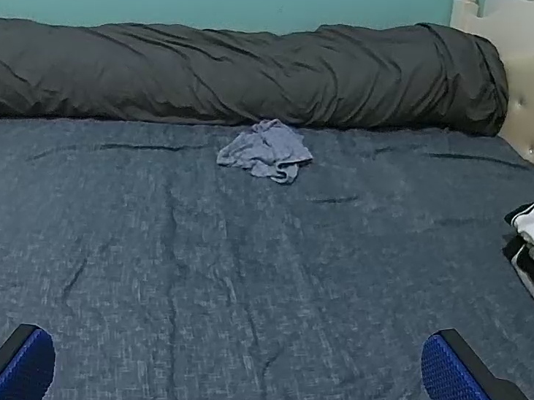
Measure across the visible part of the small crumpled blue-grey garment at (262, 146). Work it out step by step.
Actual span ≈ 19.1 cm
Edges: (234, 138), (310, 162)
Span in pixels = √((310 − 234)² + (162 − 138)²) = 80 px
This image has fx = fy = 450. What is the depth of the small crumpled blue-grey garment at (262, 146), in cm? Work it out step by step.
Depth = focal length × actual span ÷ span in pixels = 450 × 19.1 ÷ 80 = 107.4 cm
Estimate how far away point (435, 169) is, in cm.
102.3
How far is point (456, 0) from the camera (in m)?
1.312
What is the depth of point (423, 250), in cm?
76.4
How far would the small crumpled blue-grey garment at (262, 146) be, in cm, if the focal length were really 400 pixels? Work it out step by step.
Depth = focal length × actual span ÷ span in pixels = 400 × 19.1 ÷ 80 = 95.5 cm
